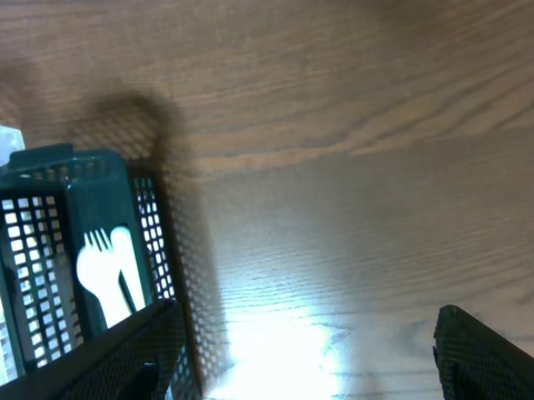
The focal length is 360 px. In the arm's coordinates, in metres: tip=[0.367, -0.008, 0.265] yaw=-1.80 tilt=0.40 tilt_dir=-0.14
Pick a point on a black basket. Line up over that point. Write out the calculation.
Black basket: pixel (62, 192)
Spot straight below the gripper: (317, 225)
Error right in the image: about -0.264 m
Error up in the image: about 0.033 m
Image right, in the arm's axes = (cos(yaw), sin(yaw)) = (cos(-1.80), sin(-1.80)) = (-0.227, -0.974)
Image up, in the arm's axes = (-sin(yaw), cos(yaw)) = (0.974, -0.227)
Move = error right * image right + error up * image up = -0.264 * (-0.227, -0.974) + 0.033 * (0.974, -0.227) = (0.092, 0.250) m
Goal = tip + move = (0.367, -0.008) + (0.092, 0.250) = (0.459, 0.242) m
Length of the move = sqrt(0.092^2 + 0.250^2) = 0.266 m
Lined up before moving (within 0.02 m)? 0.266 >= 0.02, so no
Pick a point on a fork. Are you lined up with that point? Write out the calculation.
Fork: pixel (98, 265)
Spot straight below the gripper: (317, 225)
Error right in the image: about -0.226 m
Error up in the image: about -0.042 m
Image right, in the arm's axes = (cos(yaw), sin(yaw)) = (cos(-1.80), sin(-1.80)) = (-0.227, -0.974)
Image up, in the arm's axes = (-sin(yaw), cos(yaw)) = (0.974, -0.227)
Move = error right * image right + error up * image up = -0.226 * (-0.227, -0.974) + (-0.042) * (0.974, -0.227) = (0.010, 0.230) m
Goal = tip + move = (0.367, -0.008) + (0.010, 0.230) = (0.377, 0.222) m
Length of the move = sqrt(0.010^2 + 0.230^2) = 0.230 m
Lined up (within 0.02 m)? 0.230 >= 0.02, so no
